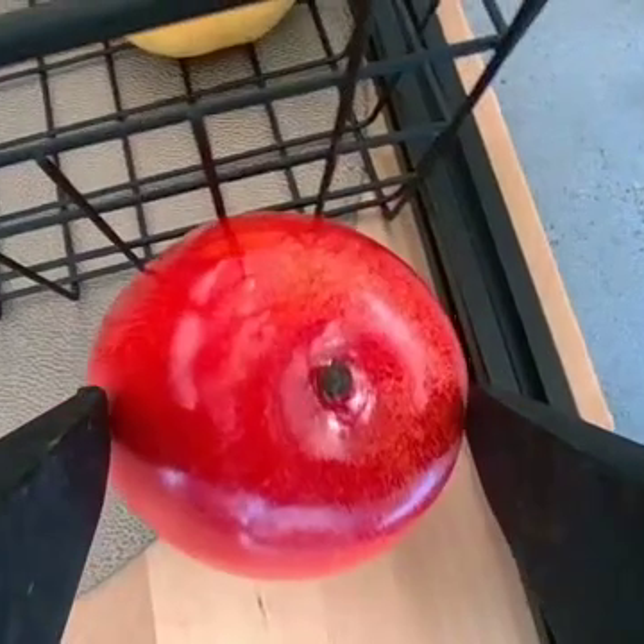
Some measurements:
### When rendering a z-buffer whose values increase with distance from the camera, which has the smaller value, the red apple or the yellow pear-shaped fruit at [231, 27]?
the red apple

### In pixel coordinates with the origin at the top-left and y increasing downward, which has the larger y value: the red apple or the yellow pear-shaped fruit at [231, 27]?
the red apple

